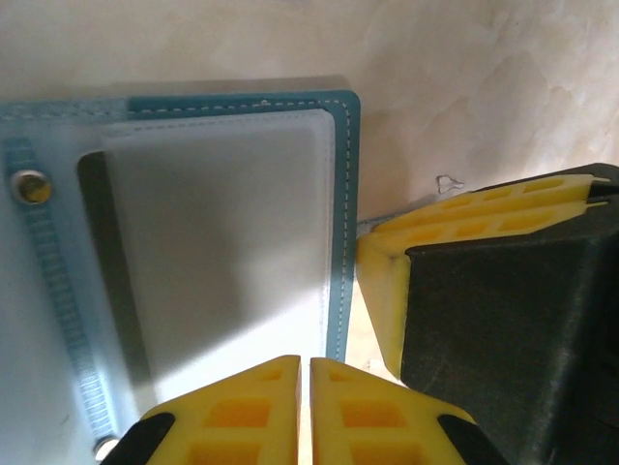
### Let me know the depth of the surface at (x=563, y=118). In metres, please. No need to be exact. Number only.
0.17

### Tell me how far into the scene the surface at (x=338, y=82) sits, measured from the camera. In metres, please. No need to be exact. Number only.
0.10

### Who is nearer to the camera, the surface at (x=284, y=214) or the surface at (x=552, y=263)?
surface at (x=552, y=263)

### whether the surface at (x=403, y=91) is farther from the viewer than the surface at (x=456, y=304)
Yes

